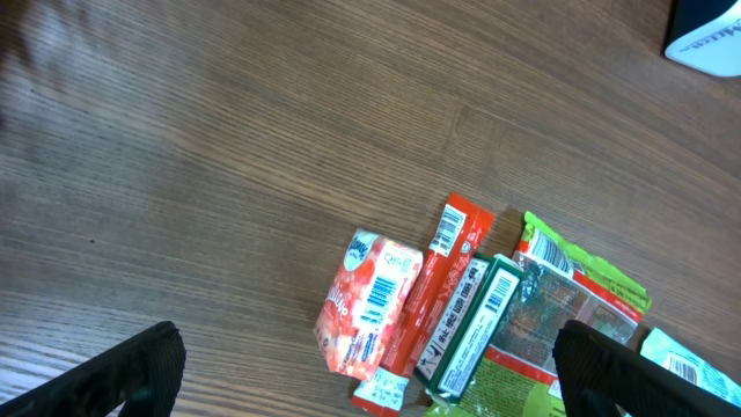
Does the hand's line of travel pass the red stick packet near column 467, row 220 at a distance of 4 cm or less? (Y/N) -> N
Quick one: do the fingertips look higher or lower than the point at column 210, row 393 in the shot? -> higher
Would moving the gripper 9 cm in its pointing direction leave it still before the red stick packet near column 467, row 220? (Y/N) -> Y
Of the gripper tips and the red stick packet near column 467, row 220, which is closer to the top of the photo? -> the red stick packet near column 467, row 220
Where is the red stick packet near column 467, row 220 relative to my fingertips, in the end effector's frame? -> 6.5 cm to the right, 4.6 cm down and 15.4 cm forward
